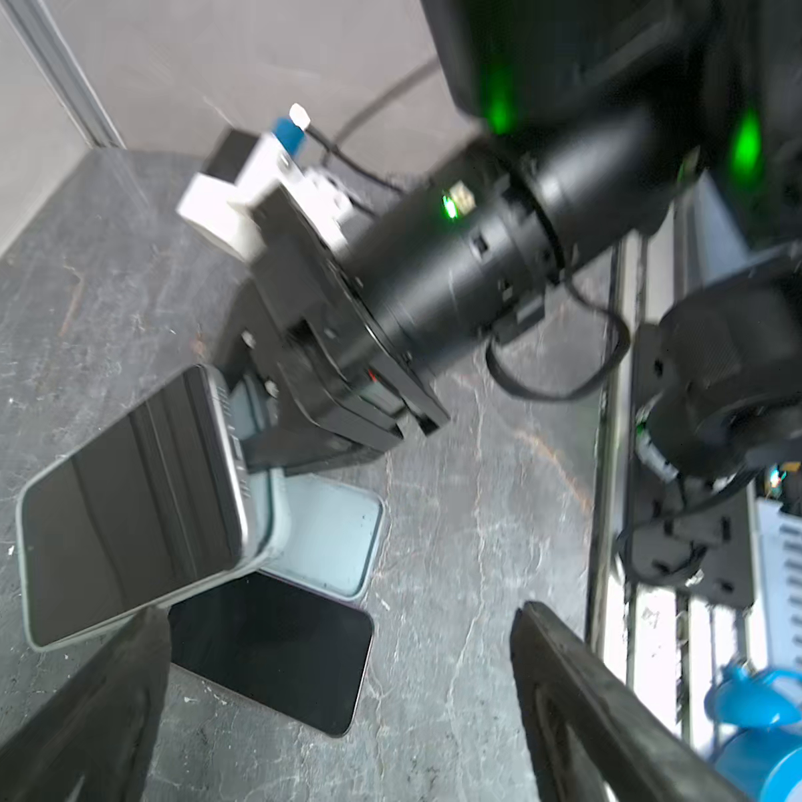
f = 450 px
Operator: which way to slide the bare dark phone at pixel (283,653) so it lines up with the gripper, left or right in the photo?
Robot: right
Operator: If the goal is to close the gap to the bare dark phone at pixel (283,653), should the gripper travel up or down in the image?
Robot: down
